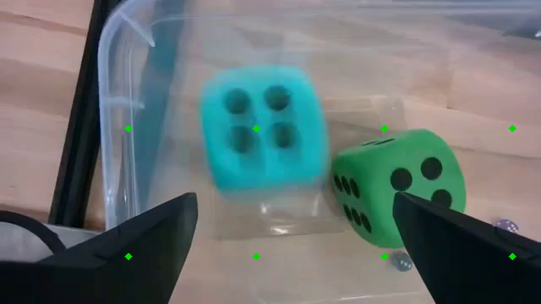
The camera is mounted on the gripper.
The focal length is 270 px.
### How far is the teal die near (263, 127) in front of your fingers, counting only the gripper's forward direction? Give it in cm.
8.8

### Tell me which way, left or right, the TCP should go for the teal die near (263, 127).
left

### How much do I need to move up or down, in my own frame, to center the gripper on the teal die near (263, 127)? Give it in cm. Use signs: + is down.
-0.8

